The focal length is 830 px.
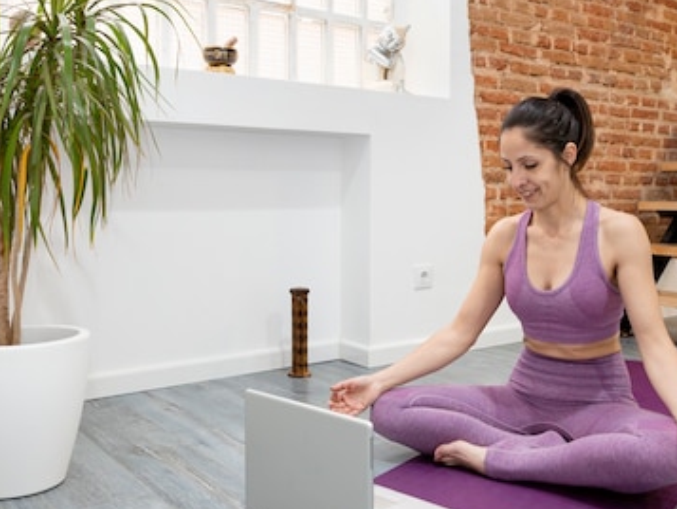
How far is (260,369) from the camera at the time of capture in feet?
11.3

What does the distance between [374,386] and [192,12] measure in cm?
185

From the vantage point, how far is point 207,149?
3.23 metres

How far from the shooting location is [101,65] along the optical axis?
82.5 inches

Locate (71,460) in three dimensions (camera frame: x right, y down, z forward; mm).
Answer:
(-727, 562, 2345)

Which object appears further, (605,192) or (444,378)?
(605,192)

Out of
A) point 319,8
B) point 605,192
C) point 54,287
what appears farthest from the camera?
point 605,192

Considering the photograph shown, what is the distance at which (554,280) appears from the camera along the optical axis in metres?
2.09

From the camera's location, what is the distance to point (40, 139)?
2020 millimetres

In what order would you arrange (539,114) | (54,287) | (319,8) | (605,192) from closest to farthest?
1. (539,114)
2. (54,287)
3. (319,8)
4. (605,192)

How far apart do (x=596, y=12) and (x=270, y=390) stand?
2.74 meters

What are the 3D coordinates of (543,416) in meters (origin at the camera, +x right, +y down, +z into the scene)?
(0.54, 0.43, 2.15)

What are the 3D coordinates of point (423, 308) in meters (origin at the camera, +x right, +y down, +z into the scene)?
(0.39, 0.24, 3.73)

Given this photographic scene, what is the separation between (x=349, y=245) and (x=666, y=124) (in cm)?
238

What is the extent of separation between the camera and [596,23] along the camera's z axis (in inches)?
171

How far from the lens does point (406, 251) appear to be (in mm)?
3635

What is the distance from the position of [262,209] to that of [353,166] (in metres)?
0.45

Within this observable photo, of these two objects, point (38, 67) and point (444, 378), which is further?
point (444, 378)

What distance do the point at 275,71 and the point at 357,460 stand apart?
2.31 meters

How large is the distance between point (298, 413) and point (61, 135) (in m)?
0.92

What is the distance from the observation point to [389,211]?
356cm

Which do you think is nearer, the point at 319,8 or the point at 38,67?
the point at 38,67

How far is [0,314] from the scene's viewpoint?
2.15 m
